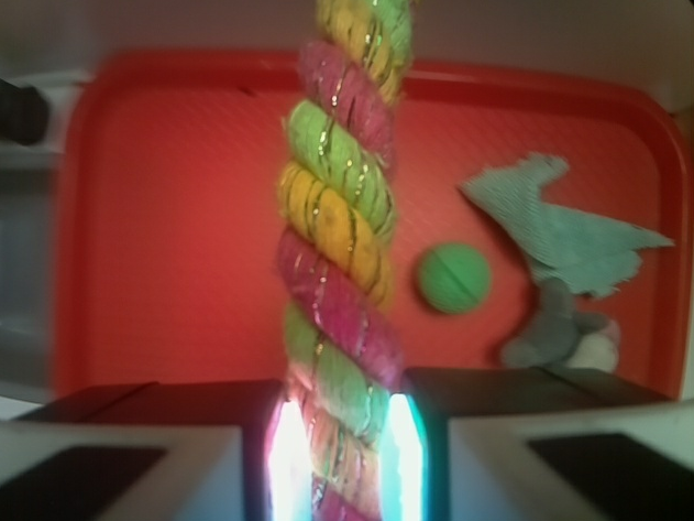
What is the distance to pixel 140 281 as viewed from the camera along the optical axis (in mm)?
221

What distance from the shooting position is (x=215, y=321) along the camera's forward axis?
222 millimetres

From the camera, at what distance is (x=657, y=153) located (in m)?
0.228

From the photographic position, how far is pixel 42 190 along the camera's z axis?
0.225 metres

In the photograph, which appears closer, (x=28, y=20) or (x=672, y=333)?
(x=28, y=20)

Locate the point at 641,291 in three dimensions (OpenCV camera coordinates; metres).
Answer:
(0.192, 0.020, 0.229)

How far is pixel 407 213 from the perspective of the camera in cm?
22.4

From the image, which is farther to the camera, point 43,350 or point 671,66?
point 43,350

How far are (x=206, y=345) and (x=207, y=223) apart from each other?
77mm

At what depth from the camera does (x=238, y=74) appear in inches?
8.21

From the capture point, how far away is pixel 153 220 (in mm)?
221

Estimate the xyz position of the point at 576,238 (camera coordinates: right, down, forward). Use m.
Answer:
(0.141, -0.014, 0.222)

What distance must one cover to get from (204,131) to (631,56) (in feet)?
0.834

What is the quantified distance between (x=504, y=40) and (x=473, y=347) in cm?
17.7

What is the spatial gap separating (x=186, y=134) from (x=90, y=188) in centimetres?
7.2

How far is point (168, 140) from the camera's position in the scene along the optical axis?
22.0 cm

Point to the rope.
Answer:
(336, 251)
